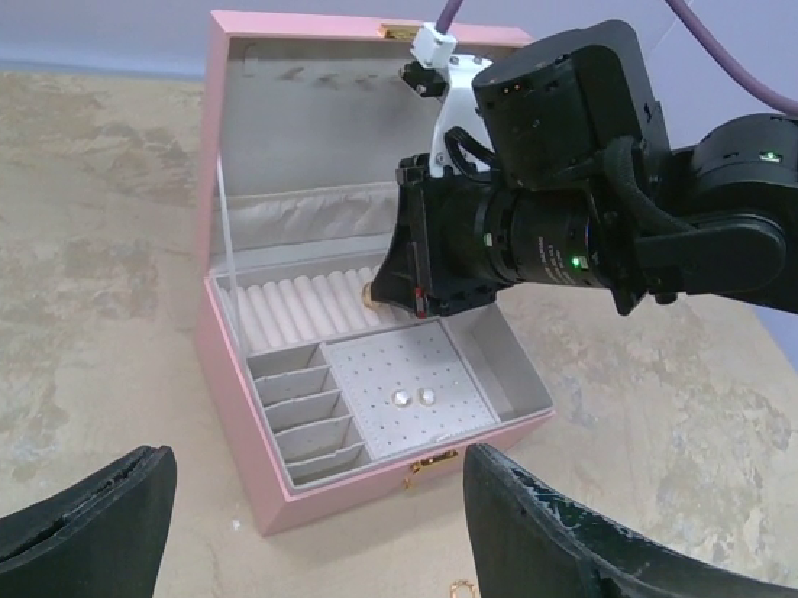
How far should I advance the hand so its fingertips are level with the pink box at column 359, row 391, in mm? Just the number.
194

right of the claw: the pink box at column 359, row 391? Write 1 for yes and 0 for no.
1

